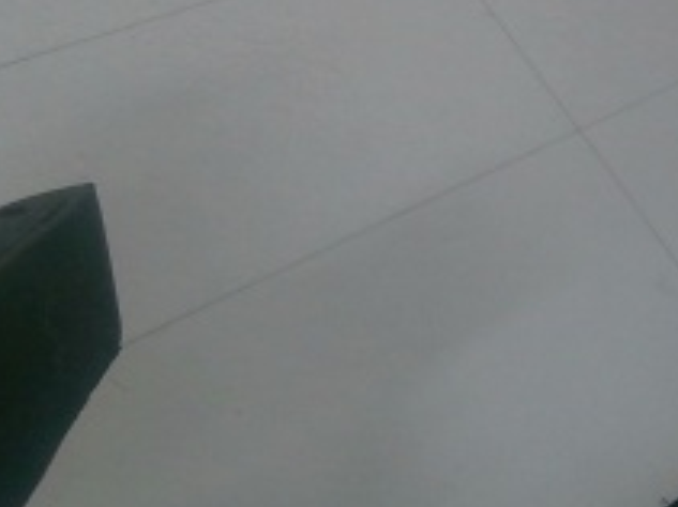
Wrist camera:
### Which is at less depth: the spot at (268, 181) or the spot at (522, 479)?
the spot at (522, 479)

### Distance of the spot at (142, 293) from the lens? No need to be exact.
19 cm

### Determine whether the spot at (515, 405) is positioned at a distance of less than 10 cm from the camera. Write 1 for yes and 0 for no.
0

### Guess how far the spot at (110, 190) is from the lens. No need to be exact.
20 cm

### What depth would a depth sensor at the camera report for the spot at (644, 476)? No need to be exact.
18 cm

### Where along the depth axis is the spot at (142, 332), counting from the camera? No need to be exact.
18 cm

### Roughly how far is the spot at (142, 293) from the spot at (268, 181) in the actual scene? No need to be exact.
5 cm

